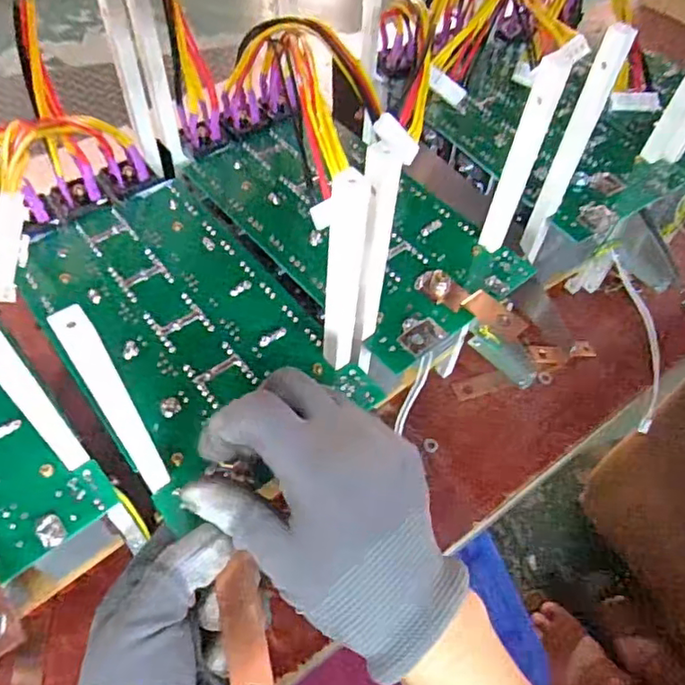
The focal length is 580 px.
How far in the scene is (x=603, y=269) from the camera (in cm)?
58.4

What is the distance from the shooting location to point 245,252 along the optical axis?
0.38 meters

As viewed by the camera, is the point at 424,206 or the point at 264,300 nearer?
the point at 264,300

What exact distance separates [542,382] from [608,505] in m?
0.40

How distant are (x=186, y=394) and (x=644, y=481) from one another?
0.69 m

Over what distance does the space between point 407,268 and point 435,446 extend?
0.17 m

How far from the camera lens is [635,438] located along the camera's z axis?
2.596 ft

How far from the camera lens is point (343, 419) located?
0.805 ft

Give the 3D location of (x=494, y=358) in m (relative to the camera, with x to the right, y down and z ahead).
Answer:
(0.120, 0.012, 0.453)

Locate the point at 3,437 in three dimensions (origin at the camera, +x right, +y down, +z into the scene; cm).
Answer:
(-17.3, 4.9, 29.3)

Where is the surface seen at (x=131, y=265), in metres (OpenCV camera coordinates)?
(-0.134, -0.049, 0.365)

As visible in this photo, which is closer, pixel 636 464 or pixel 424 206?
pixel 424 206

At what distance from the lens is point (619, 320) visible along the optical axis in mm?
565

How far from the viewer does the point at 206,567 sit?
9.78 inches

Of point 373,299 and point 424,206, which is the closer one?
point 373,299

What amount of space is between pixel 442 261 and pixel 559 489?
2.078ft

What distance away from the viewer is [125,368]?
1.059ft

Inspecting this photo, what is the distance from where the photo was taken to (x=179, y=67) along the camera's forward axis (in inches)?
15.38

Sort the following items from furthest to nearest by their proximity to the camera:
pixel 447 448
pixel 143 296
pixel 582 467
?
pixel 582 467 > pixel 447 448 > pixel 143 296

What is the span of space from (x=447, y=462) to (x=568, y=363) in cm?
15.7

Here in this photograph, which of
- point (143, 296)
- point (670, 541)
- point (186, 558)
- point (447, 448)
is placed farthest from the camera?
point (670, 541)

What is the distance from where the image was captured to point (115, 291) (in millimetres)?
354

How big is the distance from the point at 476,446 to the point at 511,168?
242 mm
